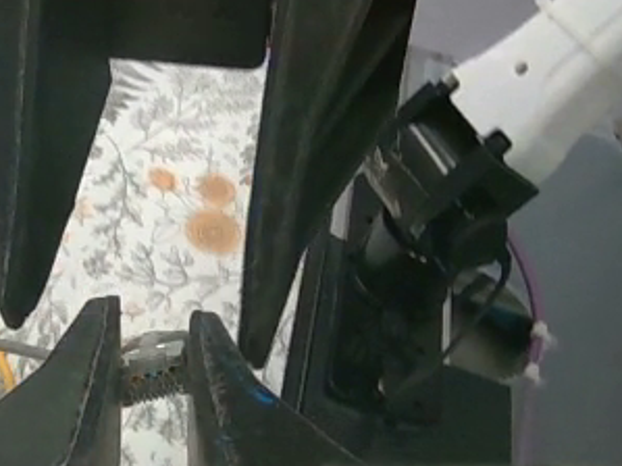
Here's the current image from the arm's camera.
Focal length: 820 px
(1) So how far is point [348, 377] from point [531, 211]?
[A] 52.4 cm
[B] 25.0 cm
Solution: B
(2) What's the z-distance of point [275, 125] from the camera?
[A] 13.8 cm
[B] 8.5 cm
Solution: A
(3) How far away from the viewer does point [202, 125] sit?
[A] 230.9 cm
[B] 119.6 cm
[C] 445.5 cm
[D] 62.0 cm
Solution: D
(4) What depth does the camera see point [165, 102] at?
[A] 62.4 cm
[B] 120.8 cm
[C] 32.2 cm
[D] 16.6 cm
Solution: A
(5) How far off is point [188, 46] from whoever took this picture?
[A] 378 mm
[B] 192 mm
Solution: B
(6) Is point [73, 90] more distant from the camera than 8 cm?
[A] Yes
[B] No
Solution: A
